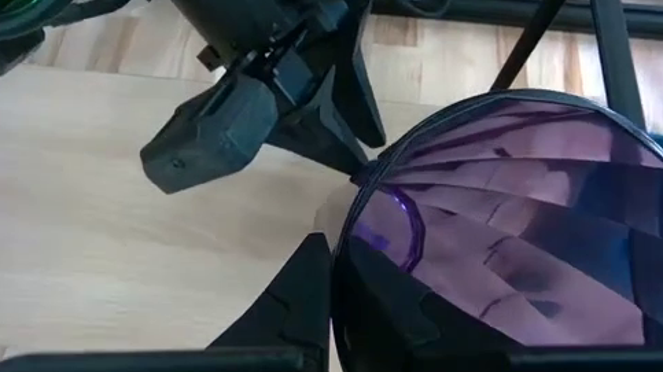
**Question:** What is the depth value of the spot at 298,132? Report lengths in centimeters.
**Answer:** It's about 21.0 centimeters away.

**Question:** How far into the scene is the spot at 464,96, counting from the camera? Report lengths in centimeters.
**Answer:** Estimated at 36.6 centimeters.

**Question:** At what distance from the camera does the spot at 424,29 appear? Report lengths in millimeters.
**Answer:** Somewhere near 392 millimeters.

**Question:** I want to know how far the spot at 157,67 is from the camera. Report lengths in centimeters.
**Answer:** Maybe 37.4 centimeters.

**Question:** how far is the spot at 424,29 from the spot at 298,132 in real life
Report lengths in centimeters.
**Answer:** Just about 23.4 centimeters.

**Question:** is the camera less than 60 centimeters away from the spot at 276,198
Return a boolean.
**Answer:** true

